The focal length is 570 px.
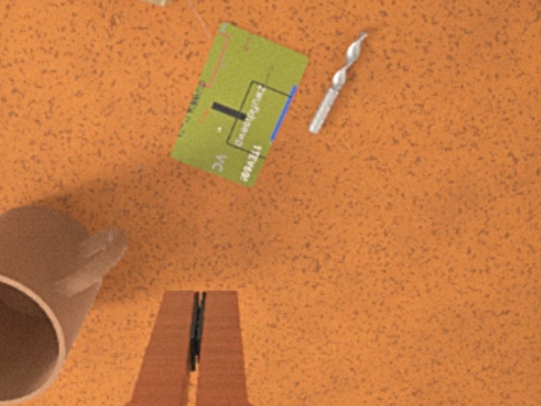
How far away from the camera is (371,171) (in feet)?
1.14

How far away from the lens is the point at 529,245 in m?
0.37

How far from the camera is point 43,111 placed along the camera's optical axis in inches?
12.81

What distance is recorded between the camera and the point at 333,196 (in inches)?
13.91

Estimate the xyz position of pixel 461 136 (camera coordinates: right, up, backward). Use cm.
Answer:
(11.3, 4.0, -34.1)

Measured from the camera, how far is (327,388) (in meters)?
0.41

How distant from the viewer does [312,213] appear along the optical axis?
0.36 metres

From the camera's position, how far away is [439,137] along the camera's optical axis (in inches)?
13.44

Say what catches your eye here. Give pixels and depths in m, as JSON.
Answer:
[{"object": "card", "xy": [239, 105], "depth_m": 0.328}]

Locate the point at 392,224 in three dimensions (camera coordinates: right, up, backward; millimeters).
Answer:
(77, -13, -362)

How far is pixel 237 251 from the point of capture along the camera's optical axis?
365 millimetres
